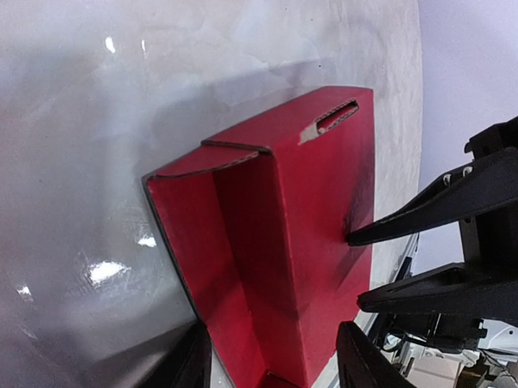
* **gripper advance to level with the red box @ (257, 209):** 9 mm
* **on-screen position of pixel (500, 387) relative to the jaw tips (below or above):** below
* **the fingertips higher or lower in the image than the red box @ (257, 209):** lower
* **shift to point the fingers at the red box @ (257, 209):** 4 mm to the left and 45 mm up
